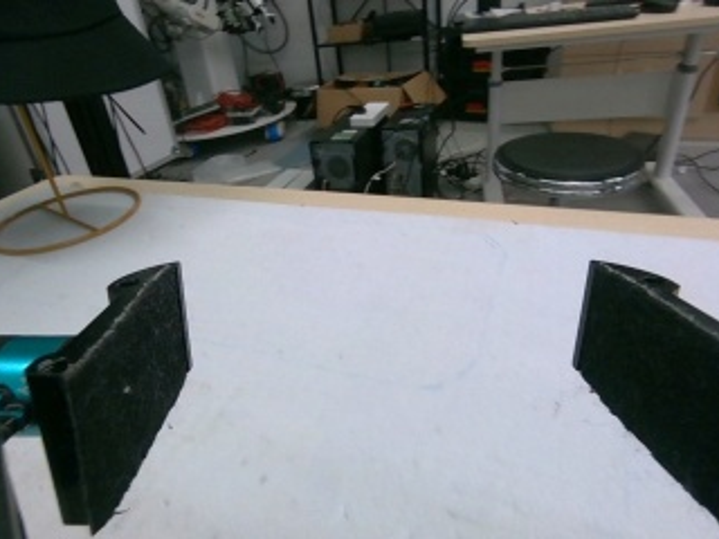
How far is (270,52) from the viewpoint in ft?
10.837

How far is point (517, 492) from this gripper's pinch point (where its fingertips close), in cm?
14.4

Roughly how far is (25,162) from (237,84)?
1.539 meters

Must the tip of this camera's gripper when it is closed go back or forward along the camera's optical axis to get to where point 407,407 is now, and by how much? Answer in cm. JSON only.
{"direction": "forward", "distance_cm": 13.9}

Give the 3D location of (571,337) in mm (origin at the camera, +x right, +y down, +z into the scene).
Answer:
(121, 39, 286)

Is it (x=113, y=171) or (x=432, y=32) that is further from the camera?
(x=432, y=32)

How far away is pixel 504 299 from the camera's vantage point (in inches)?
12.66

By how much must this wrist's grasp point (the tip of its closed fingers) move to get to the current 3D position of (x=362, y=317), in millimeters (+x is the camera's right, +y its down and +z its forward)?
(0, 25, 207)

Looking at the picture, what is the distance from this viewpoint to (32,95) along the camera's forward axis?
0.356 meters

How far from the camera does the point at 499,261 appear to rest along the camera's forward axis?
36.0cm

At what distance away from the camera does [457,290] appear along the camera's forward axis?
13.16 inches

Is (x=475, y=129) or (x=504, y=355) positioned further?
(x=475, y=129)

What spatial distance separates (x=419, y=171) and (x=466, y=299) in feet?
5.023

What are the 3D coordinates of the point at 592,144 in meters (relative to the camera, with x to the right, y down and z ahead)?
(0.535, -0.288, 1.157)

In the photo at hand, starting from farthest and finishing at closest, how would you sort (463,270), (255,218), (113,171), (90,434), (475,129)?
1. (475,129)
2. (113,171)
3. (255,218)
4. (463,270)
5. (90,434)

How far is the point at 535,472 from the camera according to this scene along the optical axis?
0.706 ft

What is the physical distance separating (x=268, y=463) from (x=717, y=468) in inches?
7.67

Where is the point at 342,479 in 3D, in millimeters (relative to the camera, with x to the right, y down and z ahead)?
(-8, 95, 220)

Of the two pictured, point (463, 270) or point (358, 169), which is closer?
point (463, 270)

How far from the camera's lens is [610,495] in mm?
204

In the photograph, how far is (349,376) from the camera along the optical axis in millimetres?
274

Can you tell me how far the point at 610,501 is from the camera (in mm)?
201

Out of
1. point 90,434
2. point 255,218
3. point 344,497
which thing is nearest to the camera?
point 90,434

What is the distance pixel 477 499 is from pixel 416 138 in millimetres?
1638

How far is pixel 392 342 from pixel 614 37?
1279 mm

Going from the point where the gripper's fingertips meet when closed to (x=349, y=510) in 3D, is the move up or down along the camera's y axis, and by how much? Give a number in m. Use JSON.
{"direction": "down", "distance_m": 0.096}

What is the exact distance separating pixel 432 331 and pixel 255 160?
2.529m
